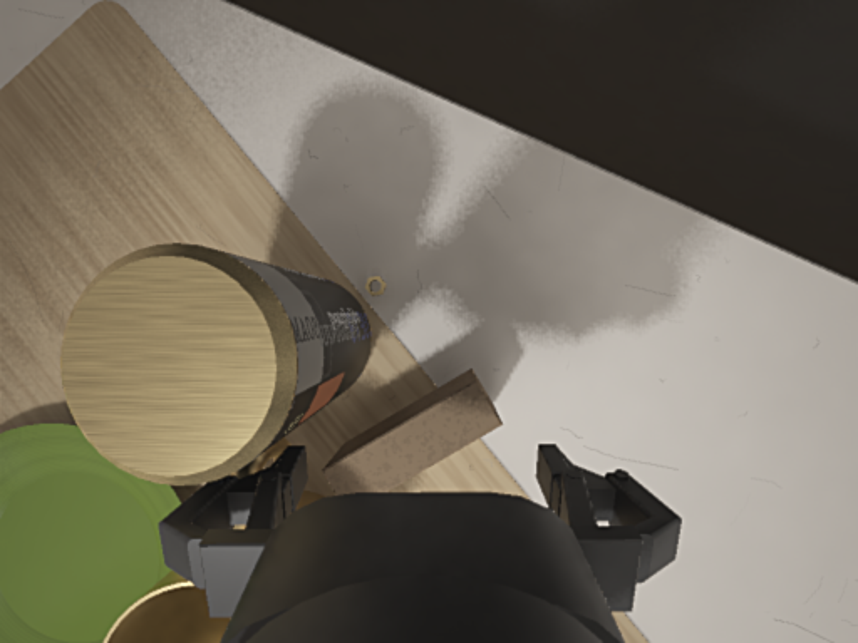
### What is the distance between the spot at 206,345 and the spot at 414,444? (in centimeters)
10.5

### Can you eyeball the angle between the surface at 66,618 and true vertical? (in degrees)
90

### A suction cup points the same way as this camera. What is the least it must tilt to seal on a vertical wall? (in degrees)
87

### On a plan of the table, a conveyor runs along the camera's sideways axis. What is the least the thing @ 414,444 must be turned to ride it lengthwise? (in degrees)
31

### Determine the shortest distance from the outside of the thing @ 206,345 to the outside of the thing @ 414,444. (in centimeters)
2.3

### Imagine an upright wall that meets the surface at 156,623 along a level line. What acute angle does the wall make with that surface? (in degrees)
2

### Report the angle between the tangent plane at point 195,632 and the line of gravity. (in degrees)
4

